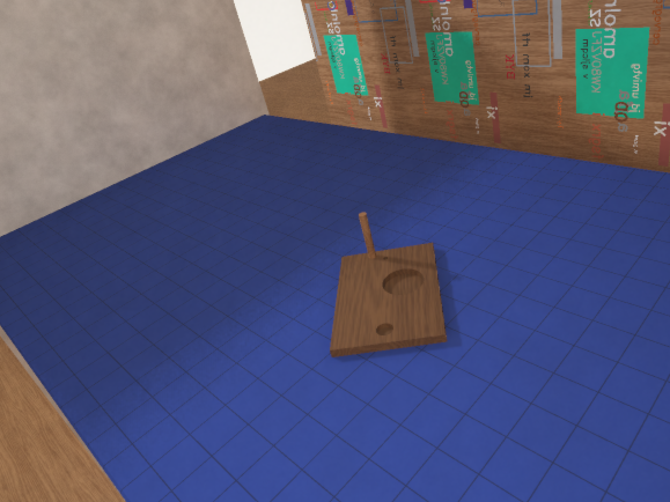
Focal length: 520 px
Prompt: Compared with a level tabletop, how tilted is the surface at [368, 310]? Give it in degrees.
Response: 0

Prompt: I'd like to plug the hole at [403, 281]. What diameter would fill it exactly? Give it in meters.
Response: 0.040

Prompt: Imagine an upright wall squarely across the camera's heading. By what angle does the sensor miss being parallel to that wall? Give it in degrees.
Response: 31

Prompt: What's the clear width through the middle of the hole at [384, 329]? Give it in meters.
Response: 0.015

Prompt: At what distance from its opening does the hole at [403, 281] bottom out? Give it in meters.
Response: 0.007

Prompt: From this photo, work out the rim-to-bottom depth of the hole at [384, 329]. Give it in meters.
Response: 0.005

